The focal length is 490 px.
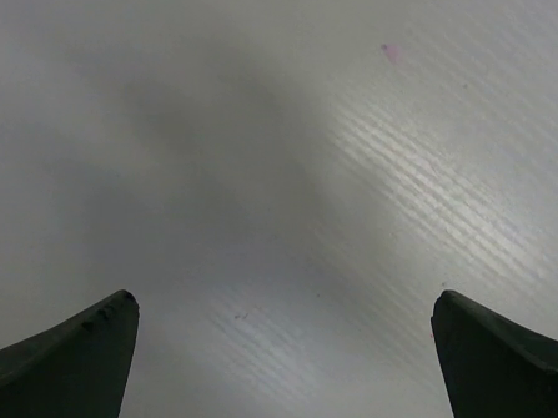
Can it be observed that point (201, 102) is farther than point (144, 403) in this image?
No

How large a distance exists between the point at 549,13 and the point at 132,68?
17.8 centimetres

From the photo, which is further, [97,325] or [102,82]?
[102,82]

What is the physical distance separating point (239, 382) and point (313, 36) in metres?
0.162

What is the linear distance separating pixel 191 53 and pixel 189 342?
0.132 meters

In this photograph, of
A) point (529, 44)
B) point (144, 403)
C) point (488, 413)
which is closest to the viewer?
point (488, 413)

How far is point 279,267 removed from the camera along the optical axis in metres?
0.225

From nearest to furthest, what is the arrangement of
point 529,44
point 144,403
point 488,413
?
1. point 488,413
2. point 529,44
3. point 144,403

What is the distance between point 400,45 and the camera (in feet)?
0.685

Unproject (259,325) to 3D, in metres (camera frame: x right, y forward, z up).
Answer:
(-0.009, 0.230, -0.055)

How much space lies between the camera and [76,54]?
217 mm

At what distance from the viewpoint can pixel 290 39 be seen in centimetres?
21.1

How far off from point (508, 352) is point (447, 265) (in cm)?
12.8

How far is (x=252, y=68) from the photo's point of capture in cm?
21.4

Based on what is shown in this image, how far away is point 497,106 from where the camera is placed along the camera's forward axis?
21.0 cm

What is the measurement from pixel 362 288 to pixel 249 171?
0.075 meters

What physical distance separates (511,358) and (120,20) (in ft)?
0.651

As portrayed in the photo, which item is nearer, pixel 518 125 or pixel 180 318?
pixel 518 125

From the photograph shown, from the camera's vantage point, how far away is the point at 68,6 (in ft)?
0.703

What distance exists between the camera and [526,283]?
220mm

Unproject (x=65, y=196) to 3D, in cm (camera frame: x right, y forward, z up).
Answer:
(-9.8, 22.6, 0.6)

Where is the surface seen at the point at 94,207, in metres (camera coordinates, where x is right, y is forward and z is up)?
(-0.084, 0.226, 0.000)

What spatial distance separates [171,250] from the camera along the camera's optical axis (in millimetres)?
227
